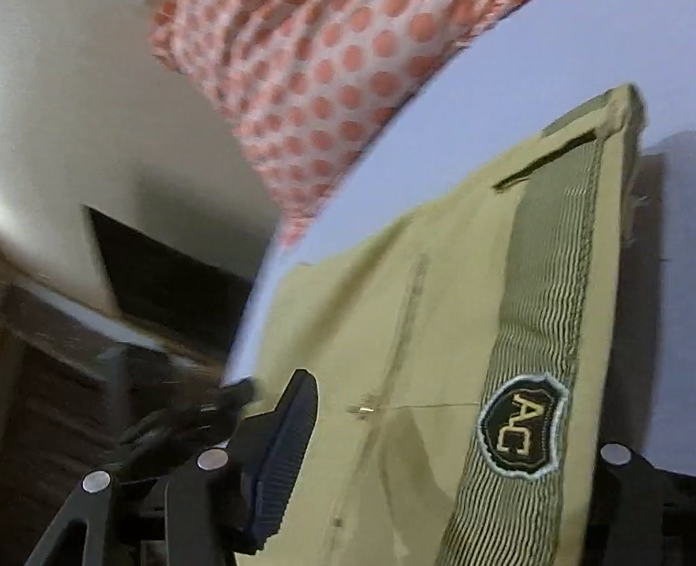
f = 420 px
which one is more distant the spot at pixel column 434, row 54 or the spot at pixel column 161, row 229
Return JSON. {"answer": "spot at pixel column 161, row 229"}
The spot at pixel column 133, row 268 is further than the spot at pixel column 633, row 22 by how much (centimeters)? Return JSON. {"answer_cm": 96.1}
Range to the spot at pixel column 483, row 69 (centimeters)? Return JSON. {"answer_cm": 25.2}
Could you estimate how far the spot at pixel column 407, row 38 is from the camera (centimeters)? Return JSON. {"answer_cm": 31.8}
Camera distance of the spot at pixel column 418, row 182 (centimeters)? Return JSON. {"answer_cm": 27.5}
